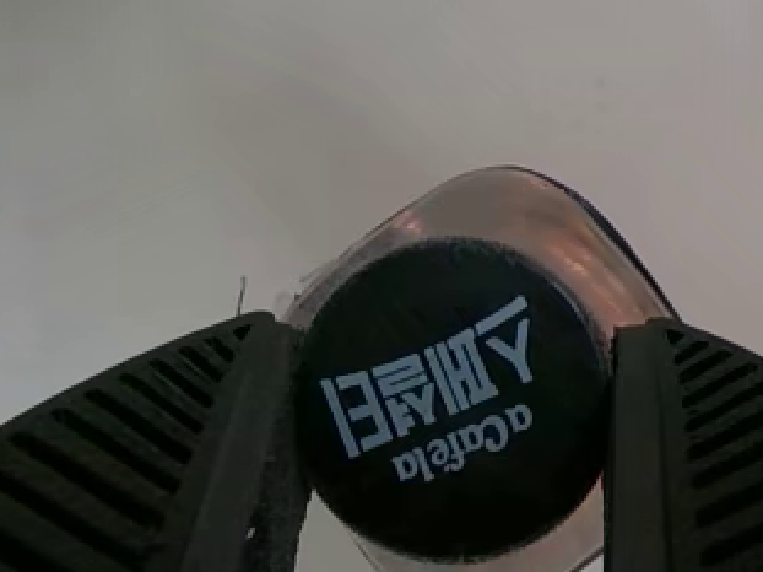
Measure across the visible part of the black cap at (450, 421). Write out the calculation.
True size ~ 3.9 cm
Edge pixels: (442, 560), (461, 242)
Apparent size = sqrt((461 - 442)**2 + (560 - 242)**2) = 319 px
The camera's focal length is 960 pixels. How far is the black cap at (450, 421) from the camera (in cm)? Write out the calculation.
Distance = focal length * true size / apparent size = 960 * 3.9 / 319 = 11.7 cm
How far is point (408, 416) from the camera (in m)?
0.116
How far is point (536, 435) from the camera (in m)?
0.116
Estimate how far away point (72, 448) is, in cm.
9.5
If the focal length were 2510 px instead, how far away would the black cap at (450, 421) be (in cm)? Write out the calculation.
Distance = focal length * true size / apparent size = 2510 * 3.9 / 319 = 30.7 cm
